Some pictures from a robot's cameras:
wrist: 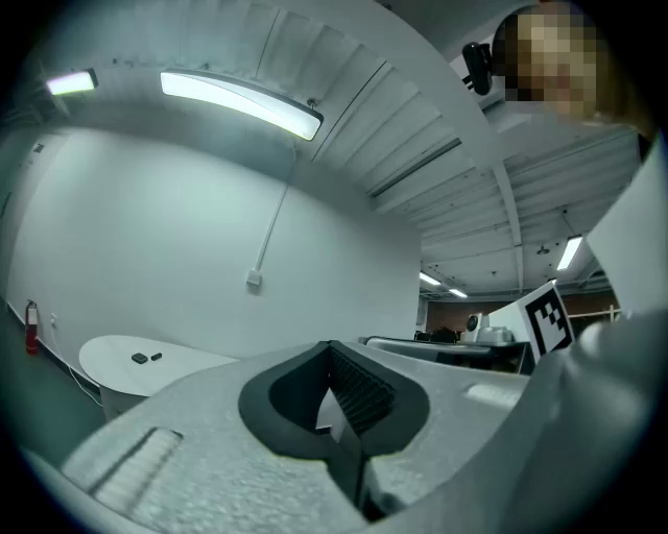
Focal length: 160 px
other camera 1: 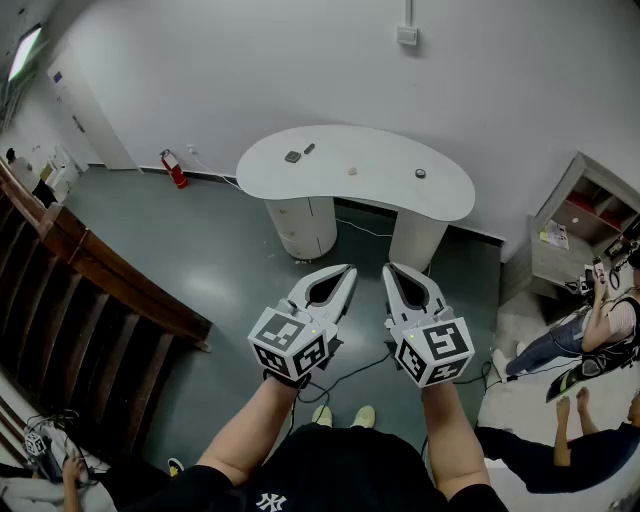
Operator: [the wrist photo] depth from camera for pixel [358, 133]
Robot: Relative to the camera, pixel [358, 133] sits at a depth of 1.09 m.
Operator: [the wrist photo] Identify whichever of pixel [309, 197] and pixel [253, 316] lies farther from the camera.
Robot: Of pixel [309, 197] and pixel [253, 316], the one sitting further away is pixel [309, 197].
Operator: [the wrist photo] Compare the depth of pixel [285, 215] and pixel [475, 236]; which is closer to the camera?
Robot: Of pixel [285, 215] and pixel [475, 236], the camera is closer to pixel [285, 215].
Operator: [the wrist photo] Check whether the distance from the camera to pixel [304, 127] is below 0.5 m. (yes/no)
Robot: No
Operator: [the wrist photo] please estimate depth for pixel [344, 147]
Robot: The range from the camera to pixel [344, 147] is 1.26 m.
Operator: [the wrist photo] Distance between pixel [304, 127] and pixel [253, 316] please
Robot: The Euclidean distance from pixel [304, 127] to pixel [253, 316] measures 1.31 m.
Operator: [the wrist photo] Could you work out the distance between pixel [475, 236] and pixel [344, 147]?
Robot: The direct distance between pixel [475, 236] and pixel [344, 147] works out to 2.46 m.
